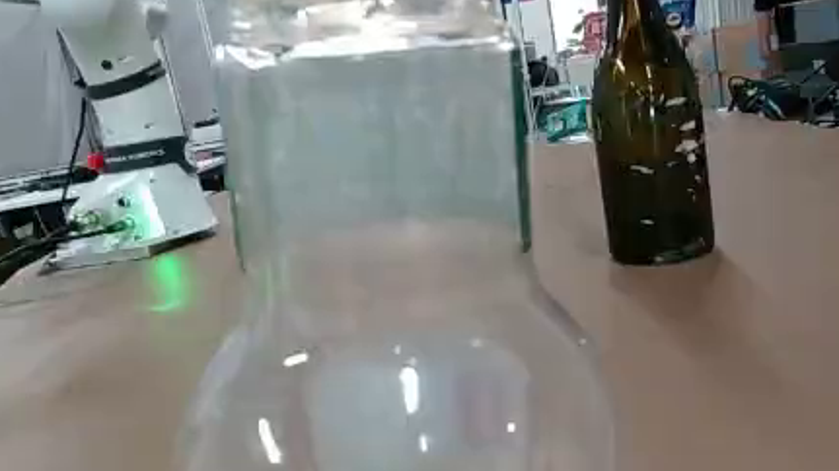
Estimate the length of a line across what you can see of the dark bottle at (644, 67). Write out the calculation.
Real span: about 7.1 cm
Endpoints: (596, 73), (689, 63)
Span in pixels = sqrt((689 - 596)^2 + (73 - 63)^2) = 94 px
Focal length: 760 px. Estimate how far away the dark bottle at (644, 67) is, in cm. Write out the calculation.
Depth = focal length * real span / span in pixels = 760 * 7.1 / 94 = 57.4 cm
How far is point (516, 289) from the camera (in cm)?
11.5
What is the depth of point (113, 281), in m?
0.892
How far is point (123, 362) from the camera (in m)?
0.576
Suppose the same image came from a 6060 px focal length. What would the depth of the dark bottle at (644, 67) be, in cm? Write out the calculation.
Depth = focal length * real span / span in pixels = 6060 * 7.1 / 94 = 457.7 cm
